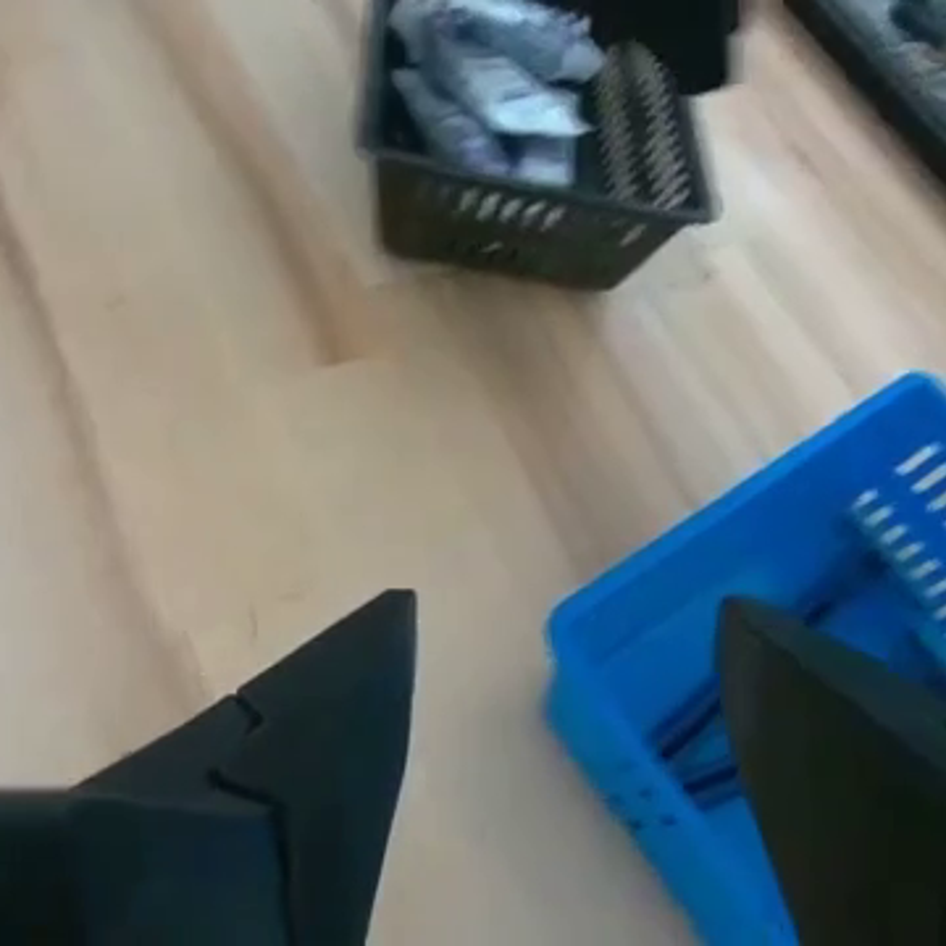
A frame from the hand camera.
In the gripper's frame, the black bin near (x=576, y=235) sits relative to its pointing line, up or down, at 3.2 cm up.
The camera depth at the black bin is 27.1 cm.
